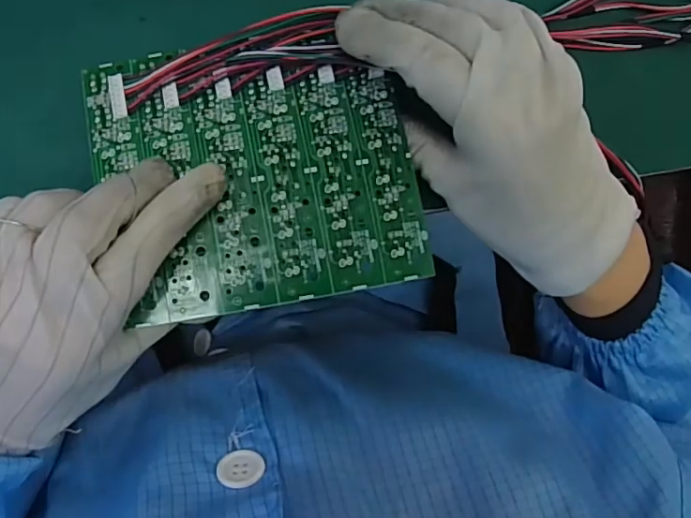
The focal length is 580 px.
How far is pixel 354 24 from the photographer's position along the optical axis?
8.86 inches

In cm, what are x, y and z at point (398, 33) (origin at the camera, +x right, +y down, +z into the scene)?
(2.4, -9.0, 21.8)

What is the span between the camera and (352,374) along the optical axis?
0.28 metres

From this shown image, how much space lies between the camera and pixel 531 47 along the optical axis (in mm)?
222

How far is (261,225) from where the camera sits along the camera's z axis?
24.0 centimetres

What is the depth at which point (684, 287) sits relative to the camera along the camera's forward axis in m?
0.29

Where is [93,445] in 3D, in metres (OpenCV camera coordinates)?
(-0.124, 0.096, 0.260)

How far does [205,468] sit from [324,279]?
3.71 inches

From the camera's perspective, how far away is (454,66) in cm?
20.8

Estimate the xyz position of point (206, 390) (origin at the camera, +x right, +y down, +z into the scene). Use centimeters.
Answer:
(-6.6, 6.4, 26.8)

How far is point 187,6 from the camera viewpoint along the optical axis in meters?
0.25

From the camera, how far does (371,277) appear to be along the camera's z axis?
9.66 inches

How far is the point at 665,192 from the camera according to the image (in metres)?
0.96
